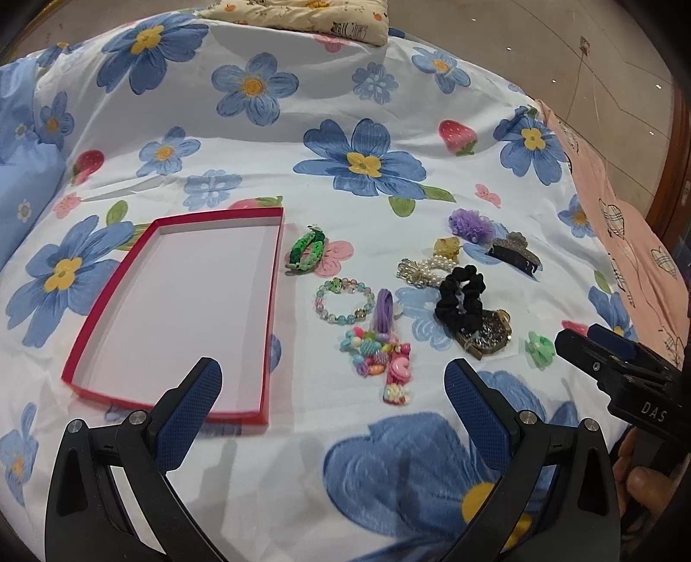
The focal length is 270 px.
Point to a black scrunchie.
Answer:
(460,298)

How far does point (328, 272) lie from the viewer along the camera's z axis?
30.9cm

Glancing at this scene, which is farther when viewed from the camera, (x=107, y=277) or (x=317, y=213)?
(x=317, y=213)

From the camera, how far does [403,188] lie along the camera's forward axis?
489 millimetres

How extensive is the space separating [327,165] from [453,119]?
1.235 ft

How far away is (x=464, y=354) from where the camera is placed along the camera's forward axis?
9.34 inches

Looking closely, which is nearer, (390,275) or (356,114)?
(390,275)

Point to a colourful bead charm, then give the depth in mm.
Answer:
(380, 359), 218 mm

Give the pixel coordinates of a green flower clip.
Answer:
[540,348]

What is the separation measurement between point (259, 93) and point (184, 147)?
0.192 meters

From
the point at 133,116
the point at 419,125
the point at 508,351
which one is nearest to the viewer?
the point at 508,351

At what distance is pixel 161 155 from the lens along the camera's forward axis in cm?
42.4

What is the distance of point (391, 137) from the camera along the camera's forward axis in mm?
552

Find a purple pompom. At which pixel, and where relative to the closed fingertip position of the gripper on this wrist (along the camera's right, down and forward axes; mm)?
[469,223], offset (225, -136, 263)

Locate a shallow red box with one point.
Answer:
(87,333)

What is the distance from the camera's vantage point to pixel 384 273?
1.028ft

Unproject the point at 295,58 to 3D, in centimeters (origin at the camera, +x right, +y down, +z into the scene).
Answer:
(-8.0, -47.8, 41.0)

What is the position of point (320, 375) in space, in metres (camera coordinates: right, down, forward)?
(-0.011, 0.075, 0.212)

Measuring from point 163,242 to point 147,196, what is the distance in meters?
0.154

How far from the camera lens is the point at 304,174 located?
458 mm

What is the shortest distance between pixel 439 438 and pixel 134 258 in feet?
1.306

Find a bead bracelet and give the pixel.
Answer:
(344, 301)

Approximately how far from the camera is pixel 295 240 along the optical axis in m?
0.352
